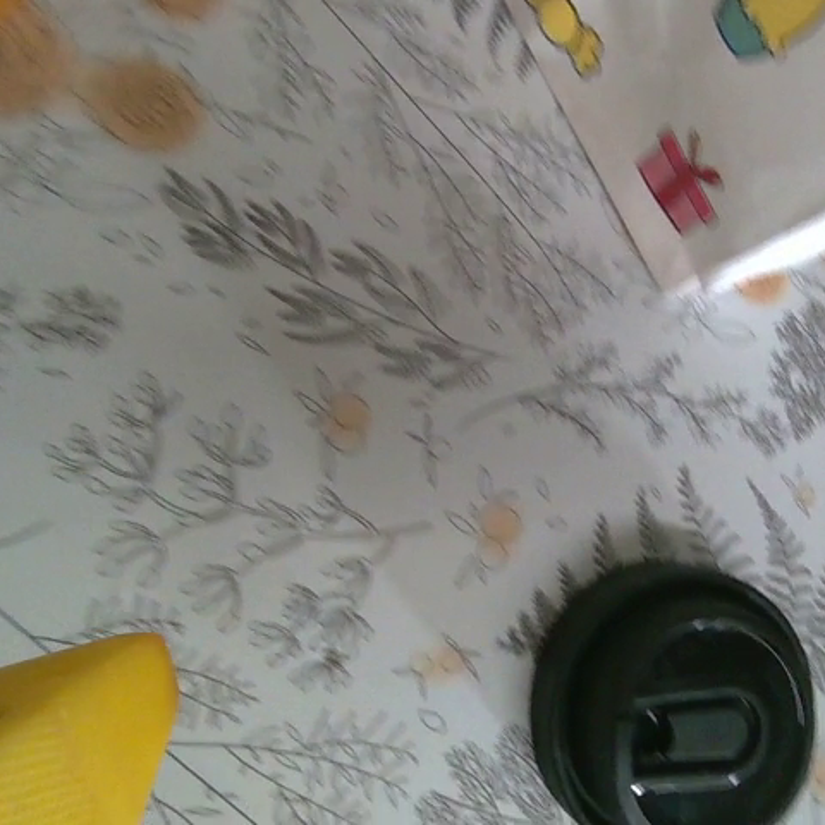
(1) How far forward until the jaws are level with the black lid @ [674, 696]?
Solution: 6.3 cm.
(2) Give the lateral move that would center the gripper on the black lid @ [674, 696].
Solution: Right 4.8 cm.
